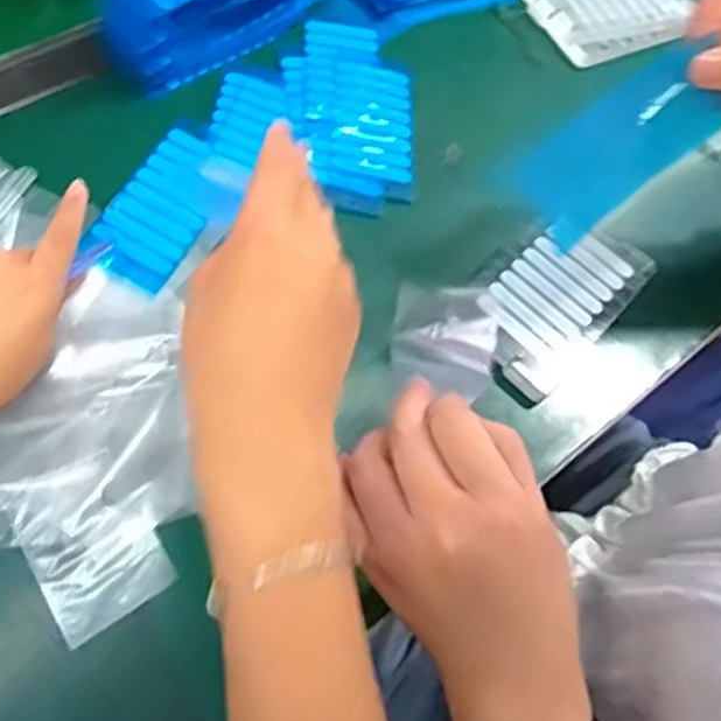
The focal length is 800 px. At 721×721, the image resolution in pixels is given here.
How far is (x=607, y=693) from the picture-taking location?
438 mm

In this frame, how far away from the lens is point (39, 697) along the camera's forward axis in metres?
0.35

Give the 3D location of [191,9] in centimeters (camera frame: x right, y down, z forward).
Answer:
(-9.9, -21.0, 44.7)

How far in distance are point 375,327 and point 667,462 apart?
182 mm

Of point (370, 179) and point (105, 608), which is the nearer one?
point (105, 608)

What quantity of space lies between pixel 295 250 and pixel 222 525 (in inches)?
4.09

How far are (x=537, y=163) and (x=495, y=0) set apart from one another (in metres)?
0.16

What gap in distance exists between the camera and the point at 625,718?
42.2 centimetres

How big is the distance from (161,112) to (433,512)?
286 mm

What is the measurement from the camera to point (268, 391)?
306 mm

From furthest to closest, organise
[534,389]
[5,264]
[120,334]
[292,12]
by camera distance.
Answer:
[292,12] > [534,389] > [120,334] > [5,264]

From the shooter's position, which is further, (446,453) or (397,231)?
(397,231)

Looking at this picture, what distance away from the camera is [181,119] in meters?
0.48

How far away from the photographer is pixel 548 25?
57.5 centimetres

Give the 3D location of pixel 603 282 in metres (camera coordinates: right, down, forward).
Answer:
(0.136, -0.050, 0.502)

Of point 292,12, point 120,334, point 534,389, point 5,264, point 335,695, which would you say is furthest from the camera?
point 292,12

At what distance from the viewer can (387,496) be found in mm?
374

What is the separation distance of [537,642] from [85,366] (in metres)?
0.23

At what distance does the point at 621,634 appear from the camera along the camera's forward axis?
44.0cm

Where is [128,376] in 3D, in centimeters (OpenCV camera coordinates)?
(-12.0, 0.8, 41.2)

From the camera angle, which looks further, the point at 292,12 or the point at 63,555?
the point at 292,12

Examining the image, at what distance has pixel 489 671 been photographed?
36.9 cm
